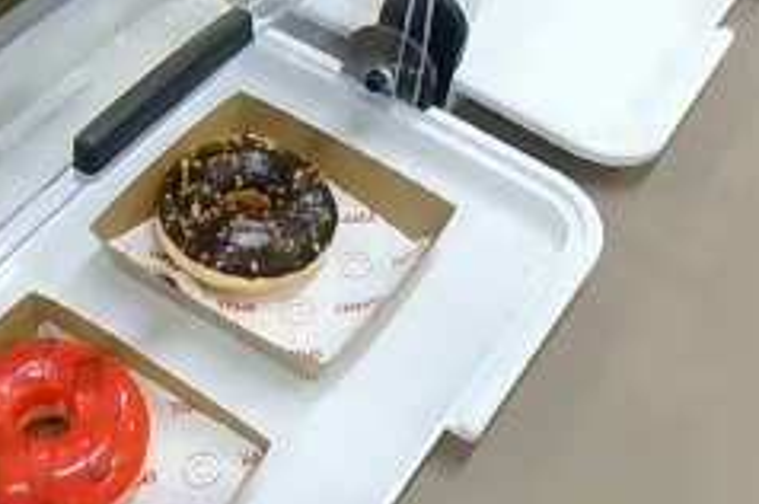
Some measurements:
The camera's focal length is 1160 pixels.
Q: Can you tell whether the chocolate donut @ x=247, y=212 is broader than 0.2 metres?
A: Nope.
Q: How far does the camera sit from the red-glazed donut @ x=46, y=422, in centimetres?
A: Close to 49.7 centimetres.
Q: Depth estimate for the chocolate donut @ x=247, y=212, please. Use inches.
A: Estimated at 22.7 inches.
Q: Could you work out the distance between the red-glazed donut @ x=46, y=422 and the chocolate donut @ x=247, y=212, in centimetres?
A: Roughly 15.5 centimetres in a straight line.
